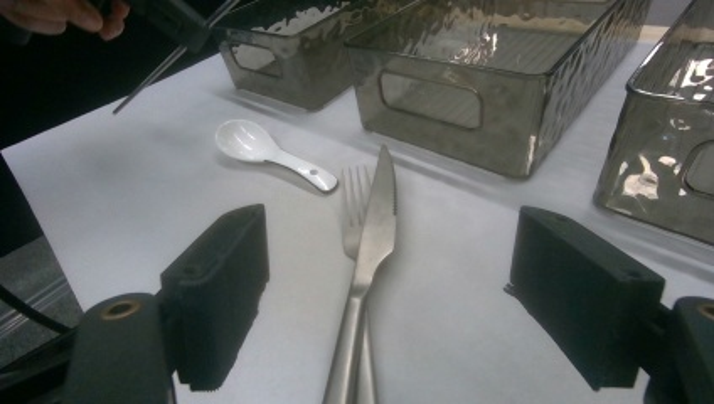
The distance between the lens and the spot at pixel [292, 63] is 33.7 cm.
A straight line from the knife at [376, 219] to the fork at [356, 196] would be 4.8 cm long.
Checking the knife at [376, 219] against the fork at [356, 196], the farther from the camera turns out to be the fork.
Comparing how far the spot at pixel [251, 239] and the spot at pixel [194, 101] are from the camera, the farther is the spot at pixel [194, 101].
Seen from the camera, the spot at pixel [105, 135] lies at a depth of 41.0 cm.
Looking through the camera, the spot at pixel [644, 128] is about 17.5 cm away.
